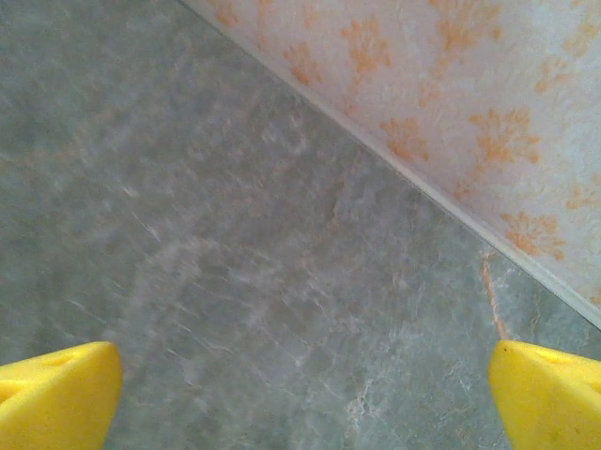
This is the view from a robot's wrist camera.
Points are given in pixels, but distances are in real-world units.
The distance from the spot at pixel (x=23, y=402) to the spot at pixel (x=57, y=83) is 33.4 centimetres.
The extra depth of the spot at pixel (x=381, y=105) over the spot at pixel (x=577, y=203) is 7.9 centimetres.
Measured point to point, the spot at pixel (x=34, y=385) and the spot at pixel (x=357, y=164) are 26.1 centimetres apart.
